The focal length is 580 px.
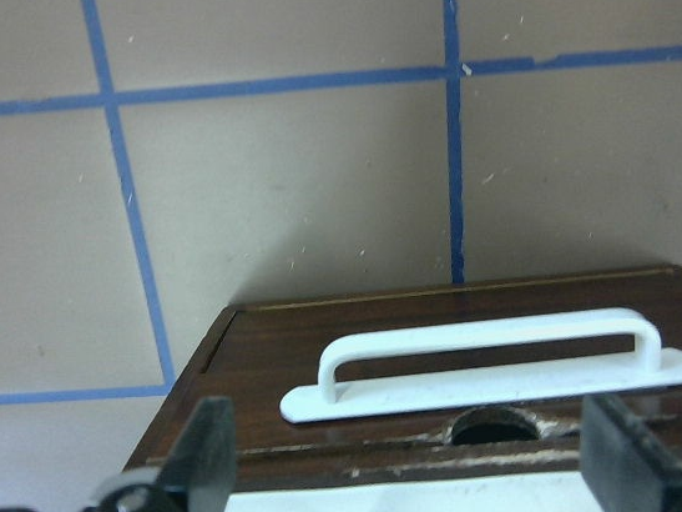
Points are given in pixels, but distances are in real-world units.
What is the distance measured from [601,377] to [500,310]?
4.54 inches

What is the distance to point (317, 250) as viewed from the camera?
47.4cm

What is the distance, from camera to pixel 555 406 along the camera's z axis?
0.30 metres

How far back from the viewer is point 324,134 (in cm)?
44.9

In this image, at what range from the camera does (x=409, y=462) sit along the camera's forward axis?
28.0cm

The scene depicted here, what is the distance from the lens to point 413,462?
0.919 feet

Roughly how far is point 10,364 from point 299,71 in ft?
1.21

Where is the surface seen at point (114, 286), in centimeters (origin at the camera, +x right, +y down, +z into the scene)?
(-19.4, 2.6, 50.0)

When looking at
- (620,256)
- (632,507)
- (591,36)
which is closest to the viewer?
(632,507)

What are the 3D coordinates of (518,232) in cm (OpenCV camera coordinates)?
(14.0, -1.8, 45.3)

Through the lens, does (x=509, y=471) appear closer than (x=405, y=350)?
Yes

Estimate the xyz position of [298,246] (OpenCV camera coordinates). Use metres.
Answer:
(-0.035, -0.008, 0.474)

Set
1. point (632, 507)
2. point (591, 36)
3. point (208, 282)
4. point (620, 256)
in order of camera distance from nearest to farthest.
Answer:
point (632, 507) → point (591, 36) → point (620, 256) → point (208, 282)

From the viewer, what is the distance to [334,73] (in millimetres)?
435

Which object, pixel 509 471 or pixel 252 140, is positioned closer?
pixel 509 471

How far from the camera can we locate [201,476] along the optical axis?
108mm

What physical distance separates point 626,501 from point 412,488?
0.17 m

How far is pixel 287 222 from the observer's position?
0.47 metres

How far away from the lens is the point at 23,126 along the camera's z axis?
1.533 ft

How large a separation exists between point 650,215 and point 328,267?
25.7 centimetres

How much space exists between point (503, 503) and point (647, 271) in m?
0.28

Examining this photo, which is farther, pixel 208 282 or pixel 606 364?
pixel 208 282

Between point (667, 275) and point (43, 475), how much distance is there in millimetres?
588
